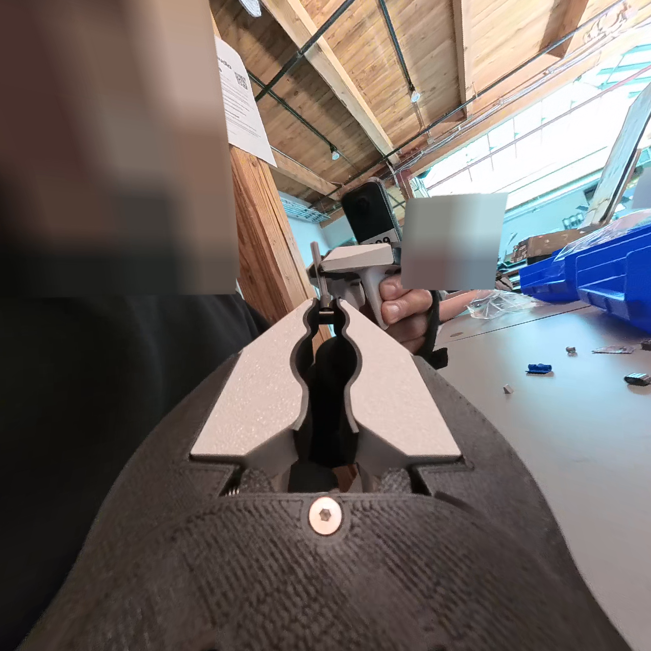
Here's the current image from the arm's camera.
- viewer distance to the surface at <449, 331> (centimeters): 79.7
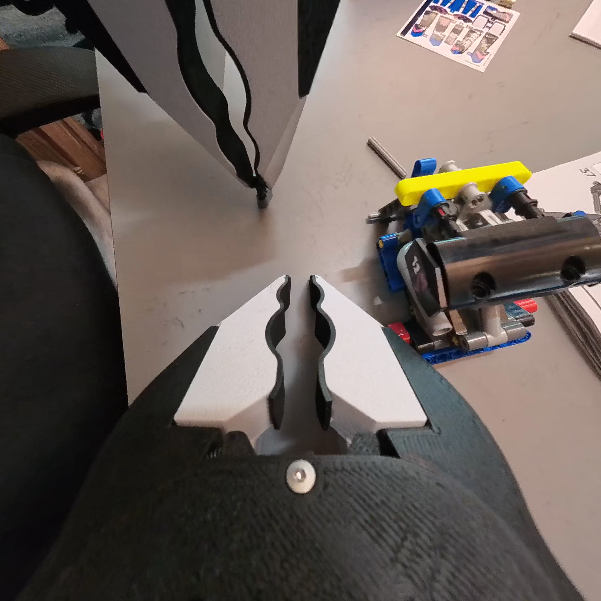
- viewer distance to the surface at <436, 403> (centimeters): 6.8
